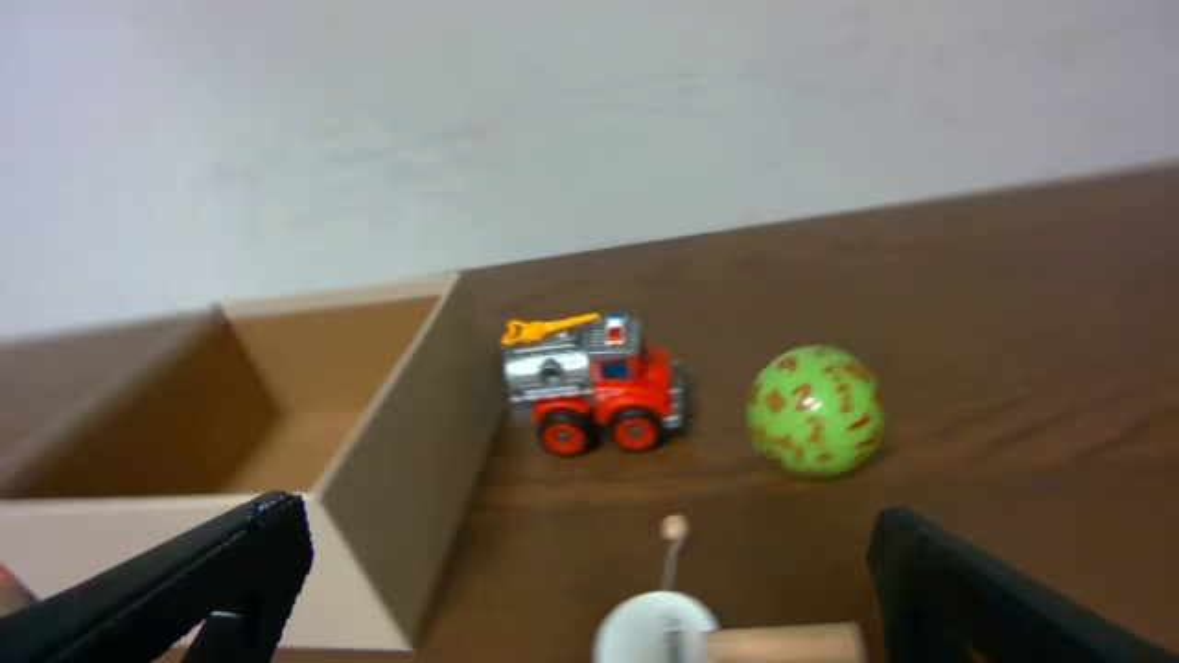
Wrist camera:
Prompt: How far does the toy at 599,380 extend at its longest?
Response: About 4.1 inches

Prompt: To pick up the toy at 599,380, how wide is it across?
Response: About 2.6 inches

